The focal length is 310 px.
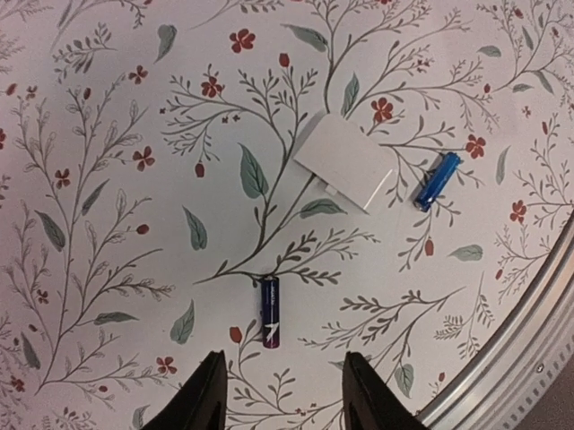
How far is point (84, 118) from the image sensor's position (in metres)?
0.16

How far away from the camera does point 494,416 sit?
19.2 centimetres

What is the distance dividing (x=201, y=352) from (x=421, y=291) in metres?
0.15

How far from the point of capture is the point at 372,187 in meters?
0.17

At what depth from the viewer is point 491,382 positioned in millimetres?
190

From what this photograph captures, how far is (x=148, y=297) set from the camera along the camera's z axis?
0.17 metres

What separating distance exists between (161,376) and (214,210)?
119 millimetres

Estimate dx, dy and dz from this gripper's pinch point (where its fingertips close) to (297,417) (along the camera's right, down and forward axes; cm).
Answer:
(0.9, 9.3, 8.8)

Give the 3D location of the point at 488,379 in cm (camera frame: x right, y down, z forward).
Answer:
(17.0, 14.1, 18.9)

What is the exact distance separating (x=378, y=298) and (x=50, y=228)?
220mm

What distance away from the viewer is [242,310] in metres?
0.17

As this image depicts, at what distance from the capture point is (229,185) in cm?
17.1

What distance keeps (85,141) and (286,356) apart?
0.19 meters

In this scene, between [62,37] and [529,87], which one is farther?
[529,87]

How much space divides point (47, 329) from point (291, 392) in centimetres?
18.3

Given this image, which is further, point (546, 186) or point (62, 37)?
point (546, 186)

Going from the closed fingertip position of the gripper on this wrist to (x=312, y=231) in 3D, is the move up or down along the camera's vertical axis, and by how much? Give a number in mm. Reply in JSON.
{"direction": "up", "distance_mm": 40}

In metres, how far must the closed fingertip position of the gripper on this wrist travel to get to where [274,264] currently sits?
0.09

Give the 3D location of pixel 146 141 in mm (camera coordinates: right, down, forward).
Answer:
(-82, -41, 167)

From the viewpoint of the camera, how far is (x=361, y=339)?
0.18 meters

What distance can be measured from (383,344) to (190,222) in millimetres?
144

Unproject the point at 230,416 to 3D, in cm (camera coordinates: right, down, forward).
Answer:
(-3.8, 14.3, 17.8)

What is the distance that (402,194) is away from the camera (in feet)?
0.58

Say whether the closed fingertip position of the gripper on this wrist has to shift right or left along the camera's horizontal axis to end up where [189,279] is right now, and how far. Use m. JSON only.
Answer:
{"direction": "left", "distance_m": 0.056}
